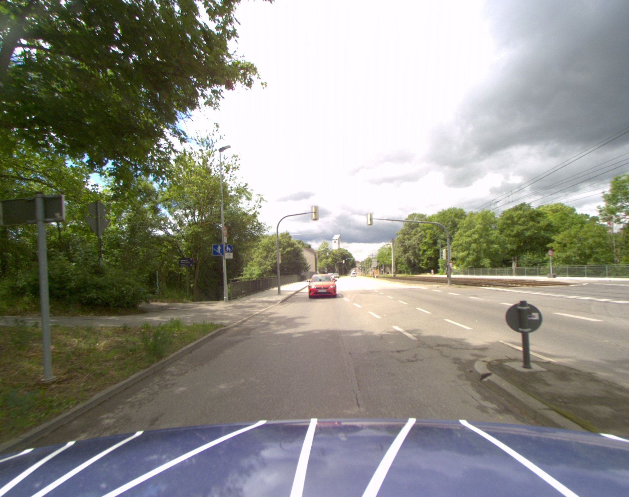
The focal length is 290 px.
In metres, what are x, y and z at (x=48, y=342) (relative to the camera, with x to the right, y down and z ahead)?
(-4.88, 1.72, 5.20)

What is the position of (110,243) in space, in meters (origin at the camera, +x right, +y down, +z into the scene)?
(-10.49, -0.24, 15.04)

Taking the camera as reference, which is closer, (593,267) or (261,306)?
(261,306)

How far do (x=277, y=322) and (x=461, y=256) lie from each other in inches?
2197

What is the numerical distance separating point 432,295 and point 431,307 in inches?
286

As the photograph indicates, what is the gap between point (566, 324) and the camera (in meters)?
8.70

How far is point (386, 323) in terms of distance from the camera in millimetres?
10074

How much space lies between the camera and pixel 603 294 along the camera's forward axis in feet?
52.2

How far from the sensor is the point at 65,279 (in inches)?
378

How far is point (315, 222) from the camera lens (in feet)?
67.2

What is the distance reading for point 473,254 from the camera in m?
55.8

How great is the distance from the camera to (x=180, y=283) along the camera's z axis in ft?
64.1

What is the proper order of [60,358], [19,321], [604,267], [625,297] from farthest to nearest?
[604,267] > [625,297] > [19,321] > [60,358]

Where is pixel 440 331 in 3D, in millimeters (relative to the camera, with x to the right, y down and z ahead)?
(3690, 2448, 8356)

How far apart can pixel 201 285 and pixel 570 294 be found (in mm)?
21683

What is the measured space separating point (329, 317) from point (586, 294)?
1473cm

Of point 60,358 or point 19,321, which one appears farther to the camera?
point 19,321

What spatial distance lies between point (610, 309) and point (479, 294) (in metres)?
8.16

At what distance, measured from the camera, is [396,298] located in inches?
772

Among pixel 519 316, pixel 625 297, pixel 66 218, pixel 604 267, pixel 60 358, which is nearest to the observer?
pixel 60 358

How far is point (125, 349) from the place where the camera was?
18.7 feet

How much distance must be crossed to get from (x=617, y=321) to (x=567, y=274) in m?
30.5
